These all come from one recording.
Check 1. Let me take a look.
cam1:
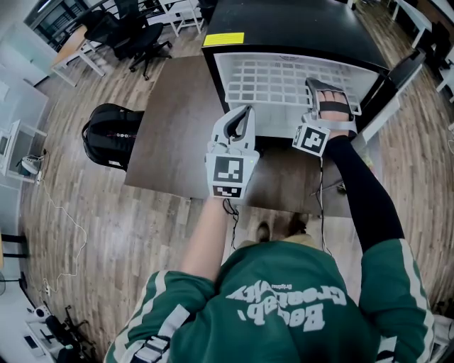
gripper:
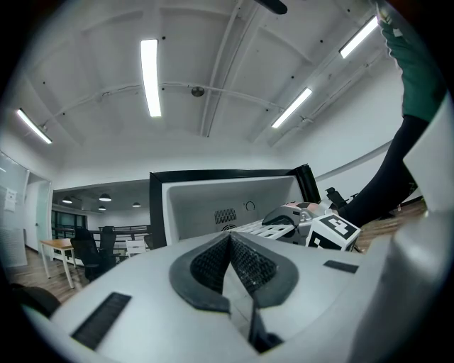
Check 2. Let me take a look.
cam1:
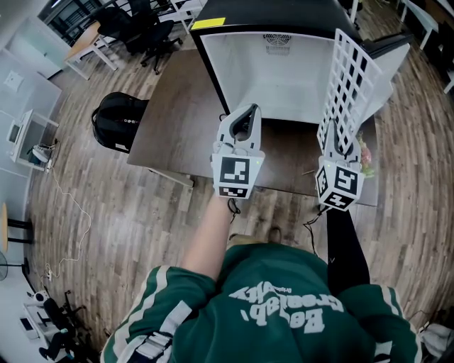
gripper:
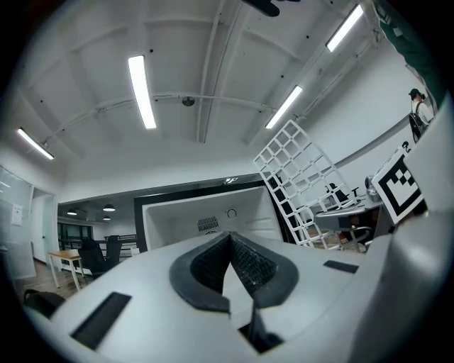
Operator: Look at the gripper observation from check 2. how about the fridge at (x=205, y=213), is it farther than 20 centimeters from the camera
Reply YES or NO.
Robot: YES
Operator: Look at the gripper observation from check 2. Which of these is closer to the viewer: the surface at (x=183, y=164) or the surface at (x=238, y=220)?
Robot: Pretty sure it's the surface at (x=238, y=220).
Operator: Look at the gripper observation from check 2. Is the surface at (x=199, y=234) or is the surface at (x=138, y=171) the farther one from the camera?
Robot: The farther one is the surface at (x=138, y=171).
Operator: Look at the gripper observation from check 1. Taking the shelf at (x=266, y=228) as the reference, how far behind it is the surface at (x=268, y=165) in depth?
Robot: Roughly 348 centimeters farther from the camera.
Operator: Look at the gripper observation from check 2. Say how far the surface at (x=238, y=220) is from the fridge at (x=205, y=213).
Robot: Estimated: 16 centimeters.
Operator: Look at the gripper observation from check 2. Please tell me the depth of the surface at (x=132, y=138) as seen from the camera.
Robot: Around 228 centimeters.
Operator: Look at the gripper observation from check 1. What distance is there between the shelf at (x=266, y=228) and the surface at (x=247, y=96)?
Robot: About 240 centimeters, straight-line.
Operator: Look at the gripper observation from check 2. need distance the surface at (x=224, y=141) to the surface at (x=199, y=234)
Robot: My estimate is 337 centimeters.
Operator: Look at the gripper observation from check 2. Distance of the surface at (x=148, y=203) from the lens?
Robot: That's 22 centimeters.
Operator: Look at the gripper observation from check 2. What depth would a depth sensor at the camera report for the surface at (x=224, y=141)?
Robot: Roughly 341 centimeters.
